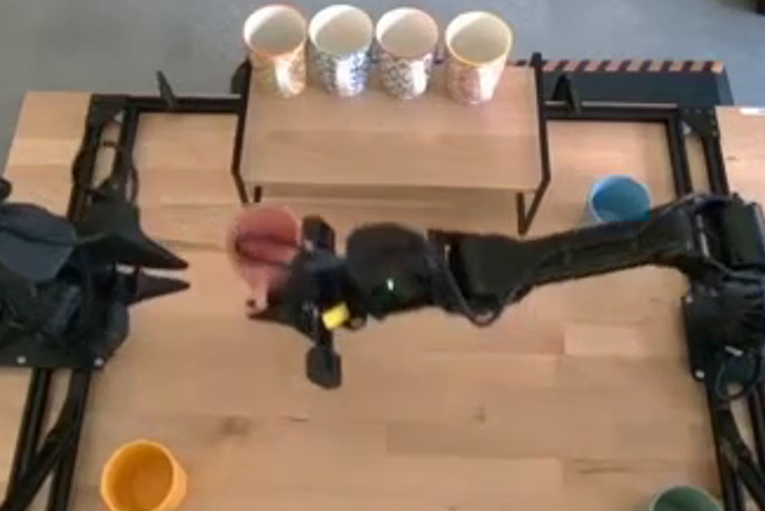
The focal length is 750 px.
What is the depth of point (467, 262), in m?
0.741
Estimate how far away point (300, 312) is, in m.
0.783
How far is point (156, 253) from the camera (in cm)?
76.9
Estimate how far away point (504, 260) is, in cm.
73.1
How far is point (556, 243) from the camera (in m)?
0.721
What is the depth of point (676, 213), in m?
0.686
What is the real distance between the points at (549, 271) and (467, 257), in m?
0.082
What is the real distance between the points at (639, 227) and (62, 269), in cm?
53.4
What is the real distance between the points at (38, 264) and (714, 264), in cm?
58.4
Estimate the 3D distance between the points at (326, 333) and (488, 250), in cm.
18.9
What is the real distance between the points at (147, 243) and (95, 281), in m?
0.069
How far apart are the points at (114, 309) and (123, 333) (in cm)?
2.4
